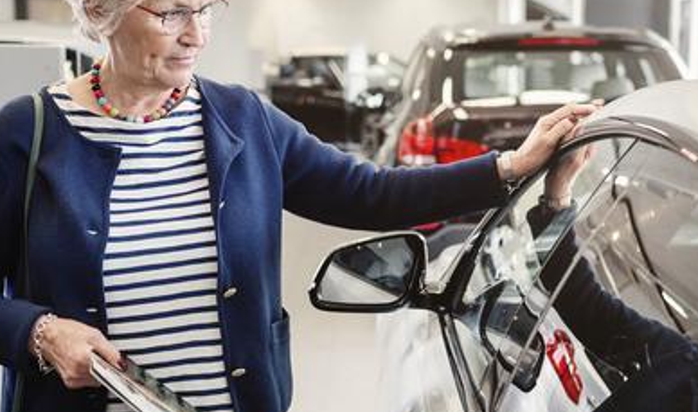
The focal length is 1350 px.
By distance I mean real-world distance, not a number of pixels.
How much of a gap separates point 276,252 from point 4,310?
0.36 m

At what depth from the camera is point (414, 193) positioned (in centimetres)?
199

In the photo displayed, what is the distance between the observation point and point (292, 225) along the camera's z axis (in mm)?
10367

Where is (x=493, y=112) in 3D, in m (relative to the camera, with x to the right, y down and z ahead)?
(0.67, -0.43, 6.27)

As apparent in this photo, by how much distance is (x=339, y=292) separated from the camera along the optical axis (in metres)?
2.14

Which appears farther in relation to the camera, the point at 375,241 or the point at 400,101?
the point at 400,101

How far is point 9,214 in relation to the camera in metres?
1.73

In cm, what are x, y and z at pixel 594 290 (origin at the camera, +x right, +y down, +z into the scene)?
(26, 9, 144)

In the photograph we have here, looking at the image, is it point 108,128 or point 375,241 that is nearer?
point 108,128

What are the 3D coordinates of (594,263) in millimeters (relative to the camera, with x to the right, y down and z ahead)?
(268, 63, 1464)

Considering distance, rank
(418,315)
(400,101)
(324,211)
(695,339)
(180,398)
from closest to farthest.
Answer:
(695,339)
(180,398)
(324,211)
(418,315)
(400,101)

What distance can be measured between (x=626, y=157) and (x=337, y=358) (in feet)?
14.7

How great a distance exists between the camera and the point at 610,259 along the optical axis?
1415mm

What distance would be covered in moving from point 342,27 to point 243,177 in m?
26.2

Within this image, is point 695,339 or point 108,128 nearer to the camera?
point 695,339

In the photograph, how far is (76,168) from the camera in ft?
5.60

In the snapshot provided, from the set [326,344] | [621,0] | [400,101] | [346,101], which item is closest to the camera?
[326,344]

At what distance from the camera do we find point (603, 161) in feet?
5.37

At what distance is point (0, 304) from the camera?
1695 mm

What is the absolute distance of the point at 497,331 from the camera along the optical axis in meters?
1.80

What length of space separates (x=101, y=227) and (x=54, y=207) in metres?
0.07

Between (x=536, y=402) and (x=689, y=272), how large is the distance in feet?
1.07

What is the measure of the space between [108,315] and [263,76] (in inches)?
803
